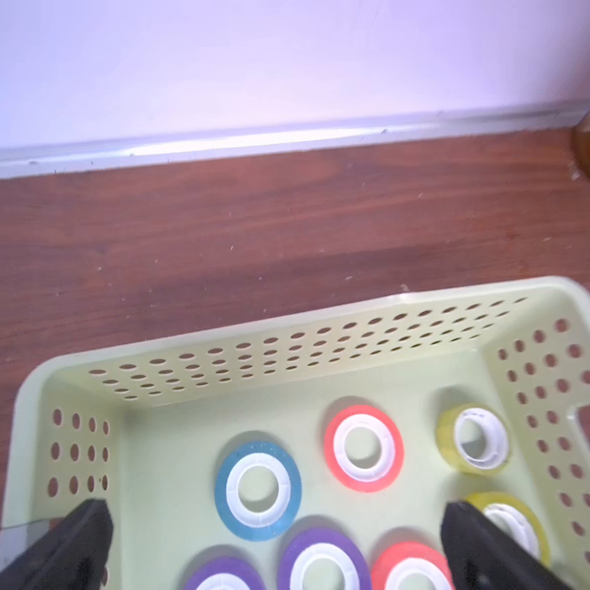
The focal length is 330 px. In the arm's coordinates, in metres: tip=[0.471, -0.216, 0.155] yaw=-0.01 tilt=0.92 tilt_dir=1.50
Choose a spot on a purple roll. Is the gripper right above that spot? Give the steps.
Purple roll: at (318, 544)
Spot straight below the gripper: (262, 496)
Gap right in the image: about 0.033 m
Gap up in the image: about -0.024 m
Image right, in the arm's axes = (cos(yaw), sin(yaw)) = (cos(-0.01), sin(-0.01)) = (1.000, -0.010)
Image up, in the arm's axes = (-sin(yaw), cos(yaw)) = (0.010, 1.000)
Move = gap right * image right + gap up * image up = 0.033 * (1.000, -0.010) + (-0.024) * (0.010, 1.000) = (0.033, -0.024) m
Target = tip + move = (0.471, -0.216) + (0.033, -0.024) = (0.504, -0.240) m
Length of the move = sqrt(0.033^2 + (-0.024)^2) = 0.041 m
Lined up (within 0.02 m)? 0.041 >= 0.02, so no
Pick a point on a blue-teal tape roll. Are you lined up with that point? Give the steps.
Blue-teal tape roll: at (252, 525)
Spot straight below the gripper: (262, 496)
Gap right in the image: about -0.006 m
Gap up in the image: about -0.014 m
Image right, in the arm's axes = (cos(yaw), sin(yaw)) = (cos(-0.01), sin(-0.01)) = (1.000, -0.010)
Image up, in the arm's axes = (-sin(yaw), cos(yaw)) = (0.010, 1.000)
Move = gap right * image right + gap up * image up = -0.006 * (1.000, -0.010) + (-0.014) * (0.010, 1.000) = (-0.006, -0.014) m
Target = tip + move = (0.471, -0.216) + (-0.006, -0.014) = (0.465, -0.230) m
Length of the move = sqrt((-0.006)^2 + (-0.014)^2) = 0.015 m
Lined up (within 0.02 m)? 0.015 < 0.02, so yes
